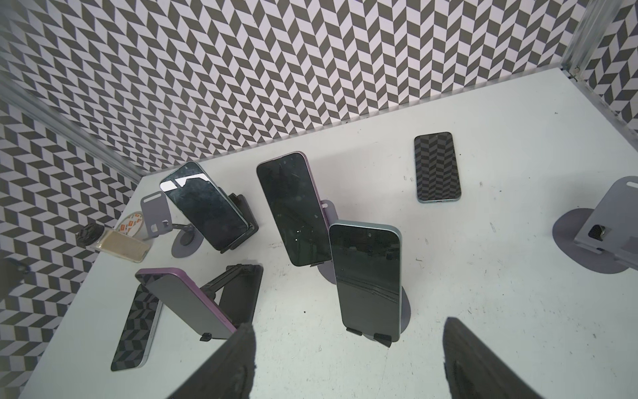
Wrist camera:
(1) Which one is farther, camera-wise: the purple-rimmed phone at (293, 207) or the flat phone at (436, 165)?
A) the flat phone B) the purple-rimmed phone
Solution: A
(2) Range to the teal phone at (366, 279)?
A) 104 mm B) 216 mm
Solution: B
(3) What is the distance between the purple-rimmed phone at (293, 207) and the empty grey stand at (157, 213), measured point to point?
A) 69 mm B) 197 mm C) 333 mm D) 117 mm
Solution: C
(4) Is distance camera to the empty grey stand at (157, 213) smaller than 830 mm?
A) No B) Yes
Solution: B
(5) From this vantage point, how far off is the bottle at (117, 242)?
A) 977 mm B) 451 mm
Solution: B
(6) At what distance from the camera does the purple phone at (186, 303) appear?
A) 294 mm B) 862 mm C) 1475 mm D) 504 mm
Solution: A
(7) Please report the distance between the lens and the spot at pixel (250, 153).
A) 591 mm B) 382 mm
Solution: A
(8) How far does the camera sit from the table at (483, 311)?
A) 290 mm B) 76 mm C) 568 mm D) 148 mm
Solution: A
